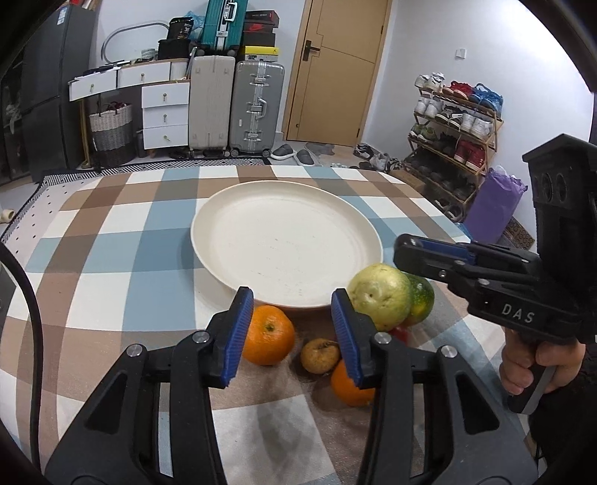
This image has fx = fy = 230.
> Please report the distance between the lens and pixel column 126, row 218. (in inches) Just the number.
9.3
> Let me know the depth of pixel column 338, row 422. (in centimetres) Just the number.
11.3
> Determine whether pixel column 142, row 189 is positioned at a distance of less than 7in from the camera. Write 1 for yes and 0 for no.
0
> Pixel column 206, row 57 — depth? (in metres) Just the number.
1.092
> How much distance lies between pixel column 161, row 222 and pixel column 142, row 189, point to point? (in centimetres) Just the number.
10.2
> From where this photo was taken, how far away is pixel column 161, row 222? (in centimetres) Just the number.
24.4
